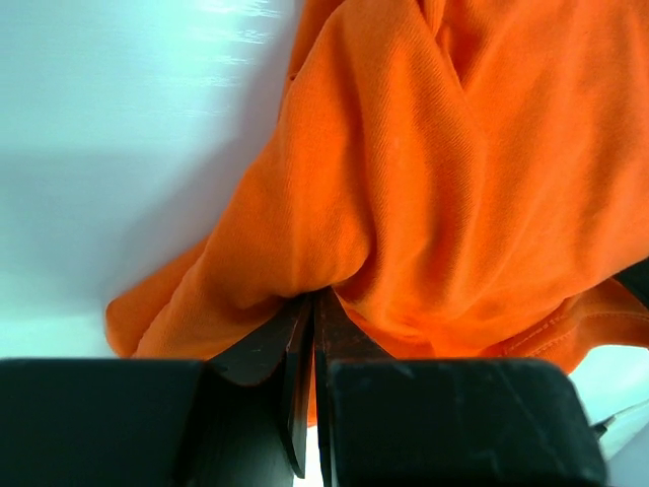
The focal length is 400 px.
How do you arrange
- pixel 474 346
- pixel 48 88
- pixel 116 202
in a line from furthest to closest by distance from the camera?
pixel 474 346 > pixel 116 202 > pixel 48 88

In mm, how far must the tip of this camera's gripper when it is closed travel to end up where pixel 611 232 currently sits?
117

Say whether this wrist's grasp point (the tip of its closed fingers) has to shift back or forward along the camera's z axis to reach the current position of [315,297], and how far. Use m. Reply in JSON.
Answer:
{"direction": "back", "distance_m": 0.023}

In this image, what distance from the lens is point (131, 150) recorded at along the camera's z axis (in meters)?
0.099

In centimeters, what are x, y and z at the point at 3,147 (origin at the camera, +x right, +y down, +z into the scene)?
(-7.3, -2.3, 8.8)

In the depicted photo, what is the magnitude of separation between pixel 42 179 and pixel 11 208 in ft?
0.036

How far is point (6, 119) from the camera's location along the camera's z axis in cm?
8.5

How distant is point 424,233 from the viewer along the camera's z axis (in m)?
0.128

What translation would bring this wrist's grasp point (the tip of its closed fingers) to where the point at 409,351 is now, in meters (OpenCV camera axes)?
(0.041, 0.028, 0.021)

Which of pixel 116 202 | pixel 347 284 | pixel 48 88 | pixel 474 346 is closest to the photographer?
pixel 48 88

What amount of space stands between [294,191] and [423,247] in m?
0.051

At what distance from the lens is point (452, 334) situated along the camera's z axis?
18.4 centimetres

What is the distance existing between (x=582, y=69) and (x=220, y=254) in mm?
117

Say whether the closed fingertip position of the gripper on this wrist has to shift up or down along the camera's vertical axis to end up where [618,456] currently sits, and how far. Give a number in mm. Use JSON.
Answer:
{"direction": "down", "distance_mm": 367}

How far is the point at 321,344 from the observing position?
88 mm

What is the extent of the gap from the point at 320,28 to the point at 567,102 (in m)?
0.076

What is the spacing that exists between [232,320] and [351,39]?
3.42 inches

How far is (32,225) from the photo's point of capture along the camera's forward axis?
10.0 centimetres

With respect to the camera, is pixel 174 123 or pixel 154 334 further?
pixel 154 334

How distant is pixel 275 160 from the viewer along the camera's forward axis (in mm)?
105

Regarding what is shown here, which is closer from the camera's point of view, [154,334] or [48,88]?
[48,88]

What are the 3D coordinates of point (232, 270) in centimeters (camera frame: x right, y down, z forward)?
(-2.7, 0.6, 11.5)

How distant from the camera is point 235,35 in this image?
0.093m

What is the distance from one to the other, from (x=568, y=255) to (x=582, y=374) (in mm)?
291

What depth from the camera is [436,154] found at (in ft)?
0.362

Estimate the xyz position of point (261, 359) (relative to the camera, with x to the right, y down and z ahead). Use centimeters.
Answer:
(-1.3, 2.2, 7.8)
